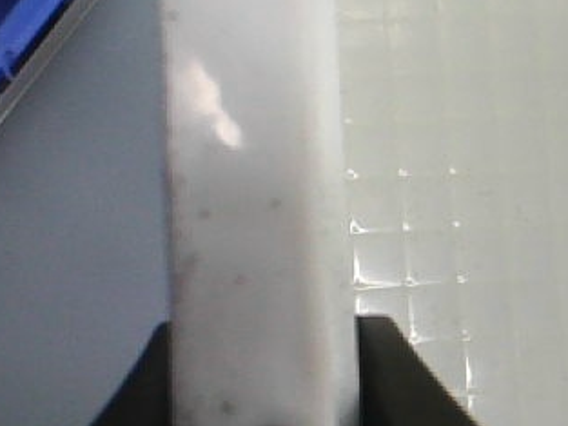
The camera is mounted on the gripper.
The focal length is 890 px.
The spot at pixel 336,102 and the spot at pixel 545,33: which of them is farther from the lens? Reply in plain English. That's the spot at pixel 545,33.
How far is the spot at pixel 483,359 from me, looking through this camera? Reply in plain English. Roughly 12.3 inches.
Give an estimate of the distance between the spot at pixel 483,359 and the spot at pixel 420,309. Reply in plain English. It's about 1.3 inches.
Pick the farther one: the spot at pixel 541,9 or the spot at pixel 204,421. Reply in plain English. Probably the spot at pixel 541,9.
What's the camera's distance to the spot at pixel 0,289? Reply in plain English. The depth is 36.6 inches.
